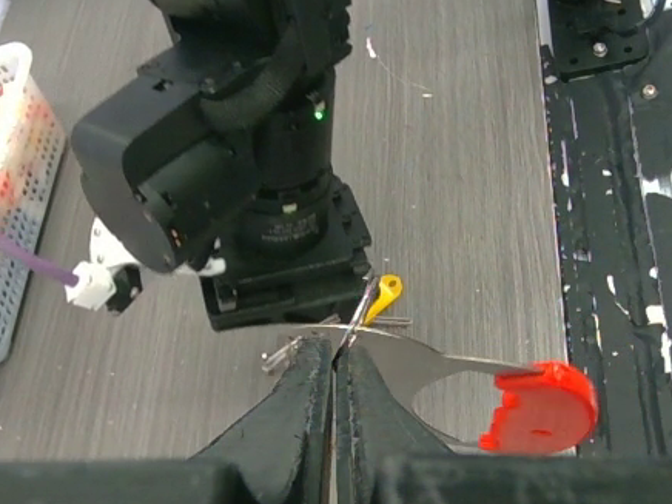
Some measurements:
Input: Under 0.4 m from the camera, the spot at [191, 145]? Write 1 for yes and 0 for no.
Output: 1
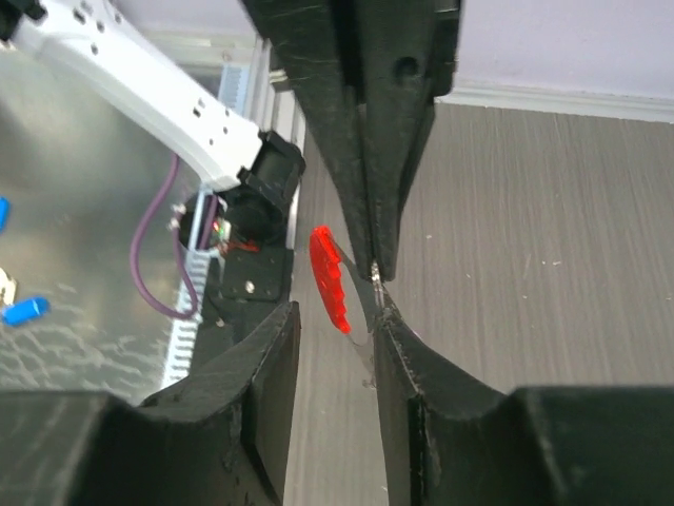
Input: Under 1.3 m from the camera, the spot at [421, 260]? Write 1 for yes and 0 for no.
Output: 1
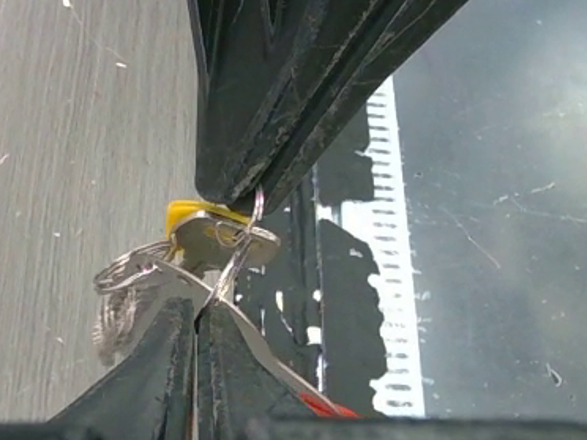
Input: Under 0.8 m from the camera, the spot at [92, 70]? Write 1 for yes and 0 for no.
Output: 1
